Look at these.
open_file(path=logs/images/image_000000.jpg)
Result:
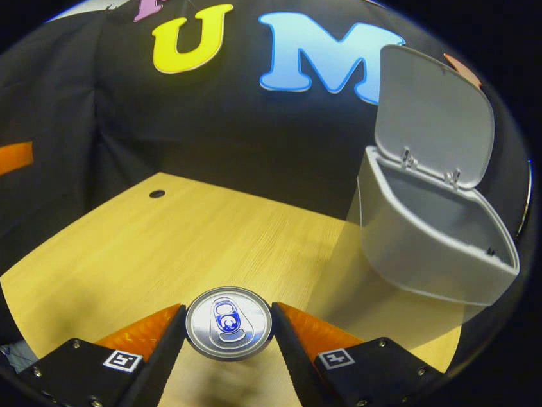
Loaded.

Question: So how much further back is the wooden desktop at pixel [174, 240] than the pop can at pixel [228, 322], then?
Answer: My estimate is 0.308 metres.

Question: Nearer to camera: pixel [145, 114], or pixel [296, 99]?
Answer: Pixel [296, 99], by the look of it.

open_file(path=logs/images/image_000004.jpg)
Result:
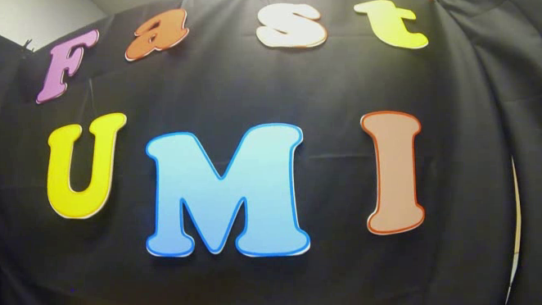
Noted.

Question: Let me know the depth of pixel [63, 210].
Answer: I'd estimate 0.527 metres.

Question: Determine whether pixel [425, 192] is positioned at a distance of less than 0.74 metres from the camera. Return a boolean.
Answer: true

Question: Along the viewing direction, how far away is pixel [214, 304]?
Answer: I'd say 0.474 metres.

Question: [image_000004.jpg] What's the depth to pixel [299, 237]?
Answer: Estimated at 0.484 metres.

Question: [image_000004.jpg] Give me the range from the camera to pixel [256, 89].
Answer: About 0.591 metres from the camera.

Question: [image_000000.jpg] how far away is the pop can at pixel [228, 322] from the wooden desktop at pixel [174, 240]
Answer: Somewhere around 0.362 metres.

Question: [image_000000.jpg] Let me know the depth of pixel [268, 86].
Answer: Roughly 0.413 metres.

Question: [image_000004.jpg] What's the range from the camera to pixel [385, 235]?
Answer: 0.495 metres, roughly.

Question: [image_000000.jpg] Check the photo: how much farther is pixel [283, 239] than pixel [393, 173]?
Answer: 0.225 metres, approximately.

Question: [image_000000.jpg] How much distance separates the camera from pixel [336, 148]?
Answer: About 0.451 metres.

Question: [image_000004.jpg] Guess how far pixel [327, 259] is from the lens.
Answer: The camera is 0.485 metres from pixel [327, 259].

